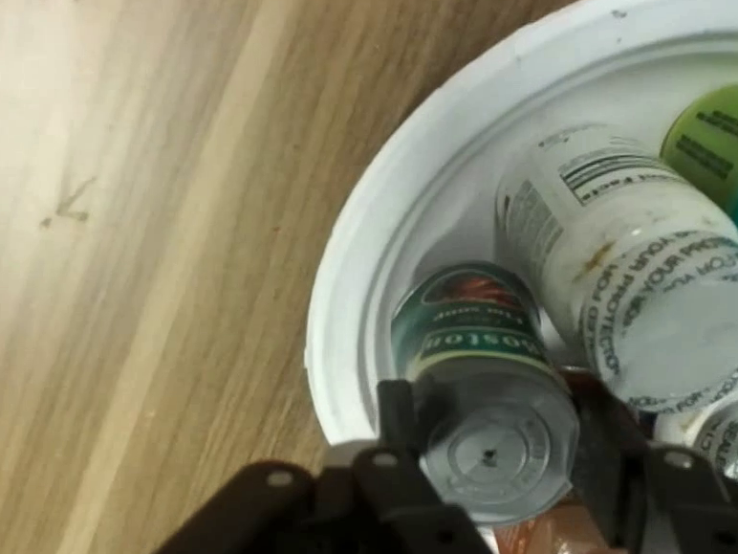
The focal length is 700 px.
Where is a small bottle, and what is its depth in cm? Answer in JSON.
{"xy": [499, 451], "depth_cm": 15.9}
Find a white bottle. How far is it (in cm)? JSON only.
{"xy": [647, 270], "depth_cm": 14.8}
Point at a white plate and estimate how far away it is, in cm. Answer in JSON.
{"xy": [346, 318], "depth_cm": 21.7}
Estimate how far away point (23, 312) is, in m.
0.230
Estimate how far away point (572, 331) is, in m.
0.167
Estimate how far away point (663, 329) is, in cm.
14.8
